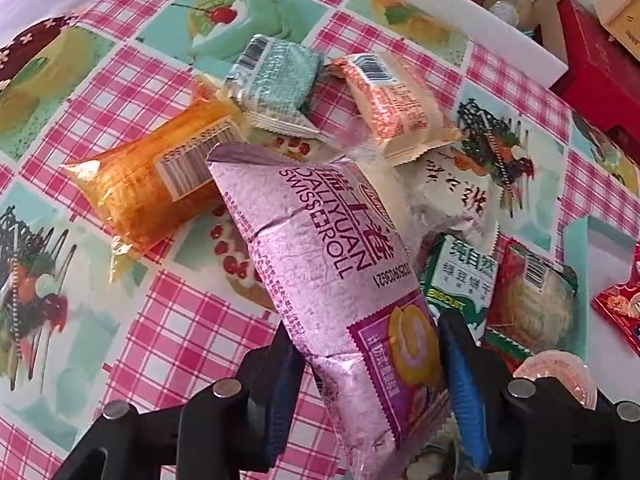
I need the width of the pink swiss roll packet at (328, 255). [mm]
roughly 37 mm

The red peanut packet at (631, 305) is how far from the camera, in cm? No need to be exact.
roughly 25 cm

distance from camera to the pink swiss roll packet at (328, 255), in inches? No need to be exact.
roughly 3 in

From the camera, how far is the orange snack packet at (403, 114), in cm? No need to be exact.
roughly 21 cm

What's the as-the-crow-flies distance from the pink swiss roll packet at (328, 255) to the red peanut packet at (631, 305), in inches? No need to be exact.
roughly 11 in

